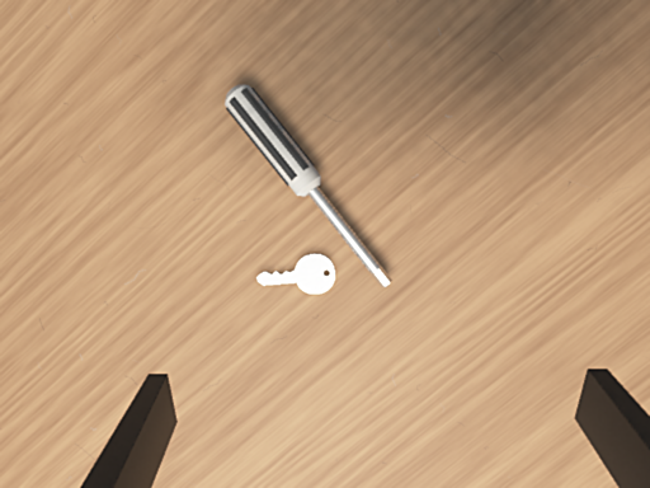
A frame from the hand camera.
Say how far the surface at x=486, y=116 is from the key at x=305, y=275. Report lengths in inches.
5 inches
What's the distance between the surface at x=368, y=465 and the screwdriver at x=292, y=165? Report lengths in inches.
7 inches
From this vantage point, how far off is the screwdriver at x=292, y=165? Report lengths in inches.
9 inches
